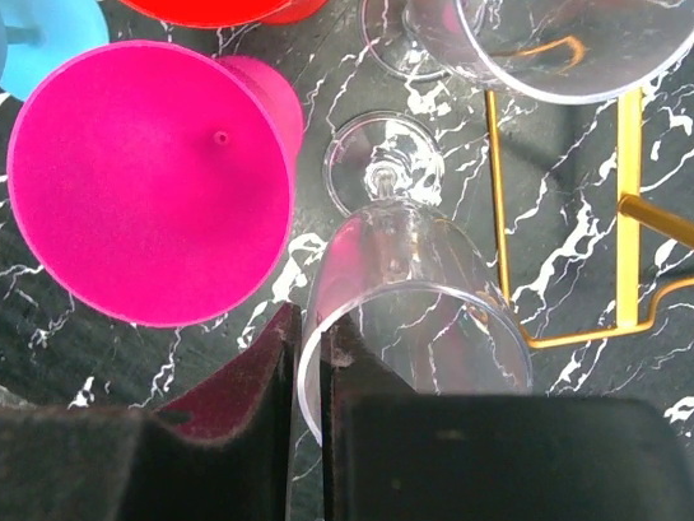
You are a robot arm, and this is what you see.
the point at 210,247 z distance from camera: 206 mm
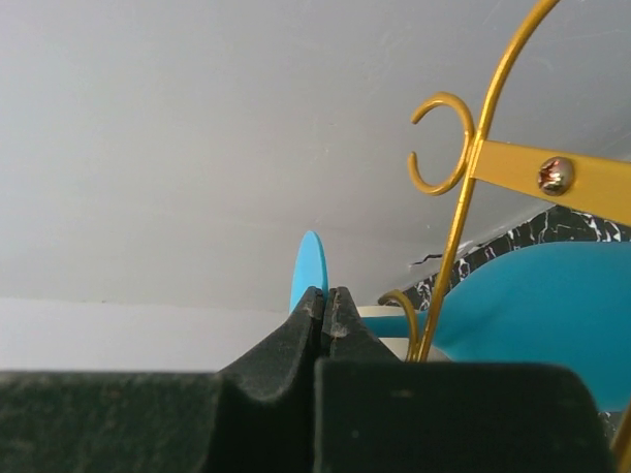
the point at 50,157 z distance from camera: 449 mm
